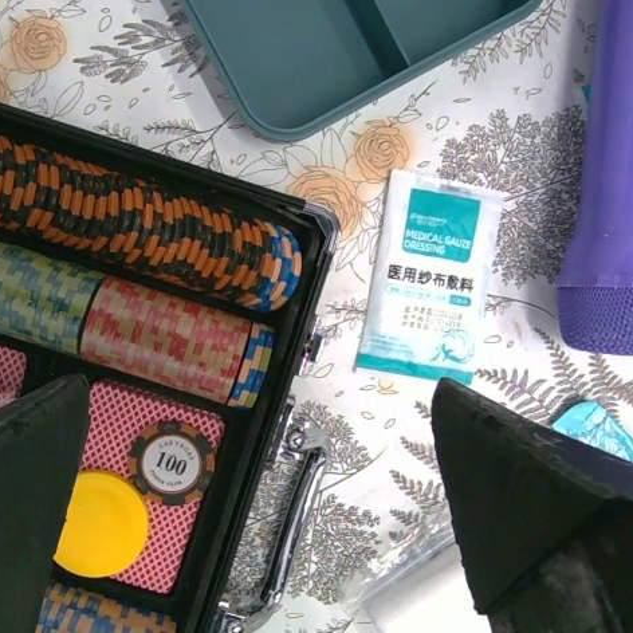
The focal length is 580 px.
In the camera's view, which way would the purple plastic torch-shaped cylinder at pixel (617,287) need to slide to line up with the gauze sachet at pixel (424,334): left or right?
left
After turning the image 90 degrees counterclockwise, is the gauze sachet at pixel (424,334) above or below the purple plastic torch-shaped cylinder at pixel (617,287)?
below
